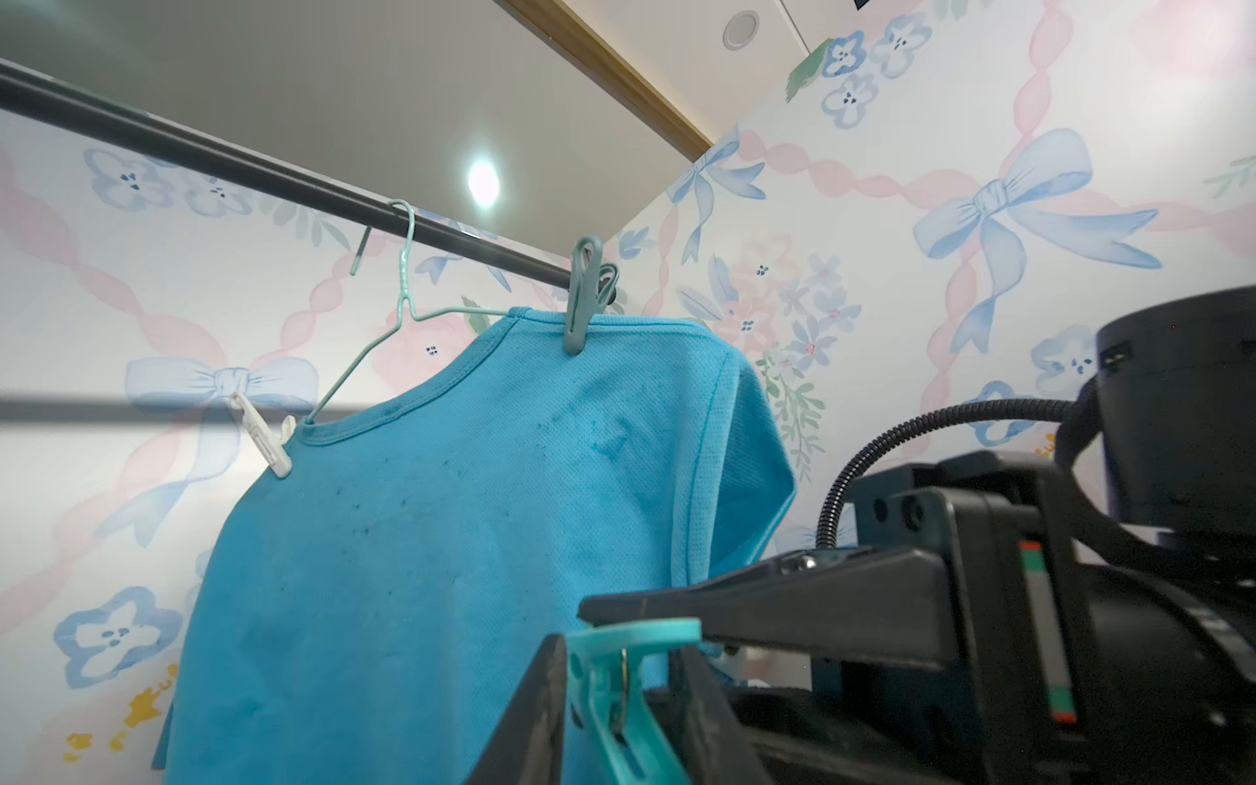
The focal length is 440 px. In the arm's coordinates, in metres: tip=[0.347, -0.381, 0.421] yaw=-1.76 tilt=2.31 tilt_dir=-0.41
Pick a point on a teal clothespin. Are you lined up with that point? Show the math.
Teal clothespin: pixel (598, 680)
Going straight down, the gripper lands at: (627, 685)
Offset right in the picture ≈ -0.006 m
Offset up in the picture ≈ -0.003 m
Picture right, in the arm's axes = (cos(yaw), sin(yaw)) = (cos(-1.76), sin(-1.76)) = (-0.188, -0.982)
Picture up, in the arm's axes = (-sin(yaw), cos(yaw)) = (0.982, -0.188)
Move = offset right × picture right + offset up × picture up = -0.006 × (-0.188, -0.982) + (-0.003) × (0.982, -0.188) = (-0.002, 0.006) m
New position = tip + move = (0.347, -0.381) + (-0.002, 0.006) = (0.345, -0.375) m
Distance to move = √((-0.002)² + 0.006²) = 0.006 m
Lined up (within 0.02 m)? 0.006 < 0.02, so yes
